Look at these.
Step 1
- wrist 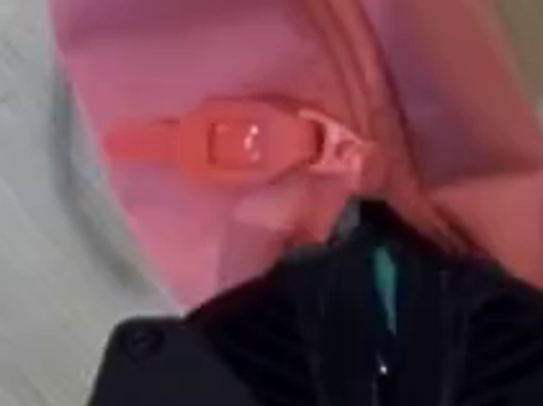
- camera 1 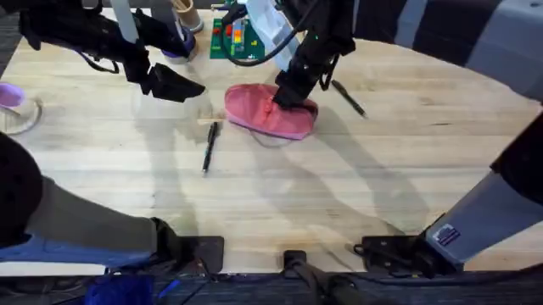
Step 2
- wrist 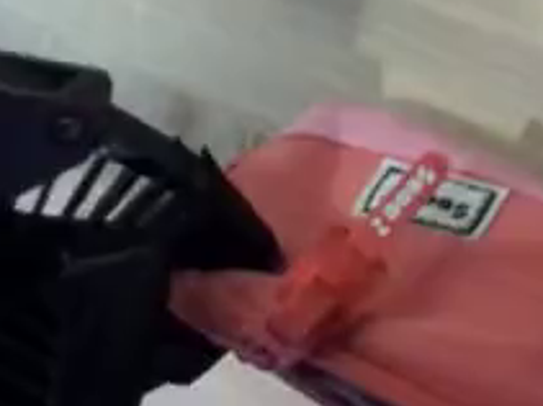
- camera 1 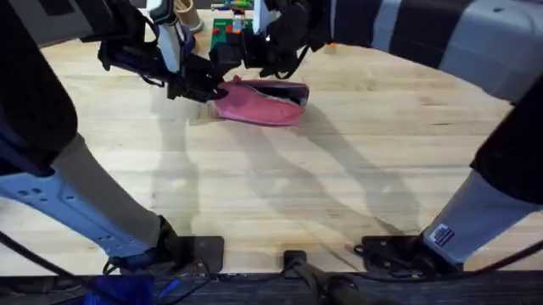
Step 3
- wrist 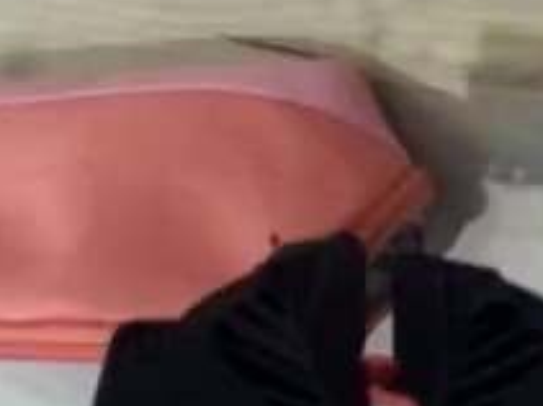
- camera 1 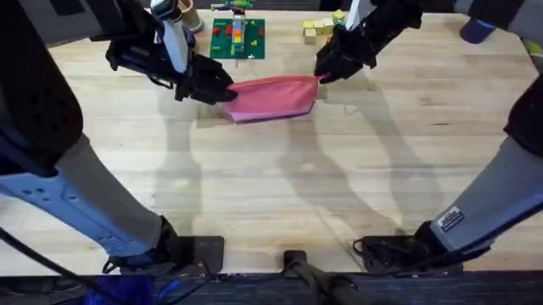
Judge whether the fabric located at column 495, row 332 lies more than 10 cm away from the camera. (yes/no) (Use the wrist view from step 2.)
yes
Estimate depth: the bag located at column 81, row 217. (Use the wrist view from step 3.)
25.2 cm
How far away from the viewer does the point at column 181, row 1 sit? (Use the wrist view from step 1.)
19.0 cm
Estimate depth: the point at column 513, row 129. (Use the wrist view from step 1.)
18.9 cm
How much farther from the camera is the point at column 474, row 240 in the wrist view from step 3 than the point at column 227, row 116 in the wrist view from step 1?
7.2 cm
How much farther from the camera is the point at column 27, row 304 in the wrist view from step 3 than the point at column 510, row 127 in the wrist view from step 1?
5.2 cm
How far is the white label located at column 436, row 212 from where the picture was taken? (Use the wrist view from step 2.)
23.4 cm
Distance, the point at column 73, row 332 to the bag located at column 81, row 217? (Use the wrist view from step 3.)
3.2 cm
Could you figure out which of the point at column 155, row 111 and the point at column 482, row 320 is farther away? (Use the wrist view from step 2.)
the point at column 155, row 111
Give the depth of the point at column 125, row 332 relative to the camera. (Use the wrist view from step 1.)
16.9 cm
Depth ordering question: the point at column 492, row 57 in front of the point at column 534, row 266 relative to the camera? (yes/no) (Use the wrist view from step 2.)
no
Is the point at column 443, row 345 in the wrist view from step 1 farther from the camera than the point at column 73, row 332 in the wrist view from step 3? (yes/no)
no
